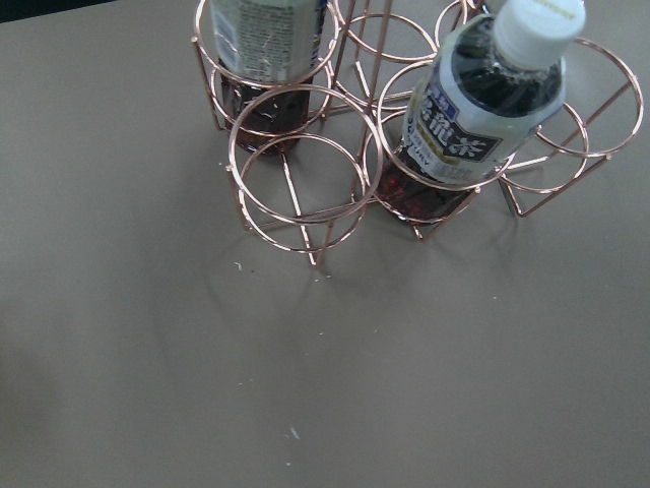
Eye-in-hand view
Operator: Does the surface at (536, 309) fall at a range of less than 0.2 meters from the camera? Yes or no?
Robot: no
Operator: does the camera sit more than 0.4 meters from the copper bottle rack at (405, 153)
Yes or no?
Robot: no
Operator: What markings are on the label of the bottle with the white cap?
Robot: It has a dark blue panel with light lettering and a small flower-like design.
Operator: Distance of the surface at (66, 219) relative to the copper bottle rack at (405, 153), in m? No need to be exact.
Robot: 0.26 meters
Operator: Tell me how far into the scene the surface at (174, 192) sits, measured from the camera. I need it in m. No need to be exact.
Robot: 0.37 meters
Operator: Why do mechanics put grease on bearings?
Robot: Grease reduces friction and wear so the parts turn smoothly.
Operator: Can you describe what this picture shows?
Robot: A copper-coloured wire rack with round holders stands on a grey surface, with bottles in some of its holders and others left empty.
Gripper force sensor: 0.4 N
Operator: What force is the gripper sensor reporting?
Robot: 0.4 N
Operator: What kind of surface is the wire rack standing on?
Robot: A plain grey flat surface
